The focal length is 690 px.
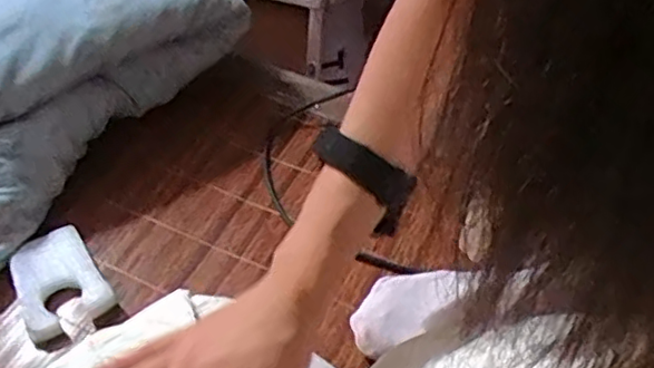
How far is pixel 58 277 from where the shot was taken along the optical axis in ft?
1.900

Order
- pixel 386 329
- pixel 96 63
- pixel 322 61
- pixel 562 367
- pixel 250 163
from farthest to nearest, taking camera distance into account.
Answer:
pixel 322 61
pixel 250 163
pixel 96 63
pixel 386 329
pixel 562 367

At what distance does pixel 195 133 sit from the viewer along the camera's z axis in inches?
28.12

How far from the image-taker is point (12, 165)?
596 millimetres

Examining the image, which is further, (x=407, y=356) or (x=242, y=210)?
(x=242, y=210)

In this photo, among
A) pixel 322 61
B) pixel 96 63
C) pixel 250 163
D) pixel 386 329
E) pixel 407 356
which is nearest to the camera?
pixel 407 356

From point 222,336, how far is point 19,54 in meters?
0.322

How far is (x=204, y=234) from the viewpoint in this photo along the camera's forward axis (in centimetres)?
62.8

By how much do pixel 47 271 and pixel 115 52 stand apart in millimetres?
206

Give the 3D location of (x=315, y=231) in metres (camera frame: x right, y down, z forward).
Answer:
(-0.007, 0.031, 0.455)

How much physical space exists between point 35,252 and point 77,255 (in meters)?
0.038

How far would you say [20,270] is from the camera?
580mm

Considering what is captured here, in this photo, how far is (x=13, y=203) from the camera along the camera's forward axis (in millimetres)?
596

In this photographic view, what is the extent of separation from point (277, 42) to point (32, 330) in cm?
62.1

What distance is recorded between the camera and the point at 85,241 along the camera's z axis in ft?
2.029

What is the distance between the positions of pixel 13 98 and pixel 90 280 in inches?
6.78

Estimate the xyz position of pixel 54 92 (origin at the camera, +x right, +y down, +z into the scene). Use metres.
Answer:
(-0.242, -0.082, 0.610)

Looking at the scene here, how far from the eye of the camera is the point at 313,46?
1.101 meters

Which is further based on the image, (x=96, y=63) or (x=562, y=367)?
(x=96, y=63)

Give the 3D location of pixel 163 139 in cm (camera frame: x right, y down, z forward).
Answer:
(-16.7, -4.5, 70.1)

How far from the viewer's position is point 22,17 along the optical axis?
597mm

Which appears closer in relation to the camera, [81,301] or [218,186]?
[81,301]

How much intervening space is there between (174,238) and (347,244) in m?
0.227
